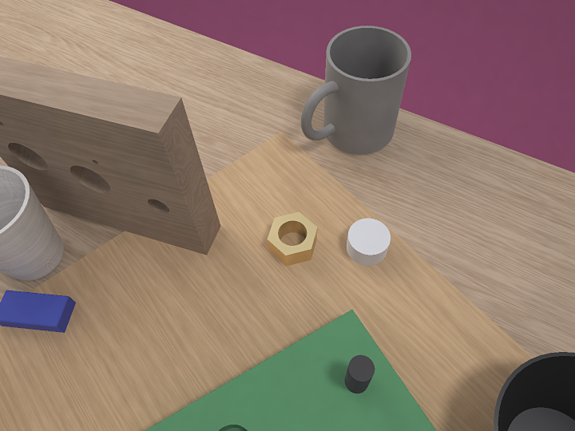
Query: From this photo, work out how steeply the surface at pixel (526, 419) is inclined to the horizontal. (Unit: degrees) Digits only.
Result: 0
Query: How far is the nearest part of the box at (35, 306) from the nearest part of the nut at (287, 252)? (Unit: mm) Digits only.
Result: 168
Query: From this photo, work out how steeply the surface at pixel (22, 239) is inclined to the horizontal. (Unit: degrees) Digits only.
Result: 83
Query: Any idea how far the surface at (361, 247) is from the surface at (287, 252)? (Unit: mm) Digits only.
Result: 62
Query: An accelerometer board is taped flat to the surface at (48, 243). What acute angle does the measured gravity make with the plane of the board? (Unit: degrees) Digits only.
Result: 7
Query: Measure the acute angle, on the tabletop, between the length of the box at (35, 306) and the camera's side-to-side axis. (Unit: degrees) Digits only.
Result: 7
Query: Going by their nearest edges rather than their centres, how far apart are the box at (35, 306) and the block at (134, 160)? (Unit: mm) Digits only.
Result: 75
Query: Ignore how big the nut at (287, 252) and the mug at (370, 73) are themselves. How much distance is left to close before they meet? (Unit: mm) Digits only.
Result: 76
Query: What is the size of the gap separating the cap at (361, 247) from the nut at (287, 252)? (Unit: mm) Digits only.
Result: 27
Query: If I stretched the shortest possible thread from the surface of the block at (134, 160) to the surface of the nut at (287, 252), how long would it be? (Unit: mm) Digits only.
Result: 50
